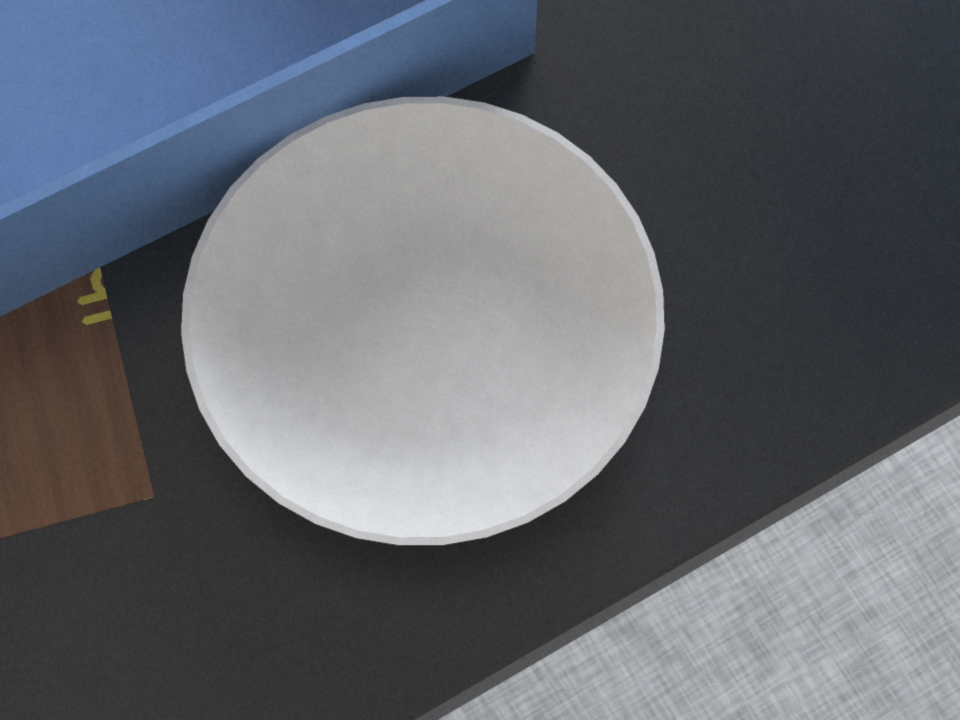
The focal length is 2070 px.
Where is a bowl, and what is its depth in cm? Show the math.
Location: (422, 320)
Endpoints: (182, 321), (663, 321)
Span in the image = 663 - 182 = 481 px
Actual span ≈ 18.5 cm
Depth = focal length · actual span / span in the image = 2070 · 18.5 / 481 = 79.6 cm
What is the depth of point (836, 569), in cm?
172.3
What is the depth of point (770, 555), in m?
1.73
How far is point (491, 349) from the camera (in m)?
0.83
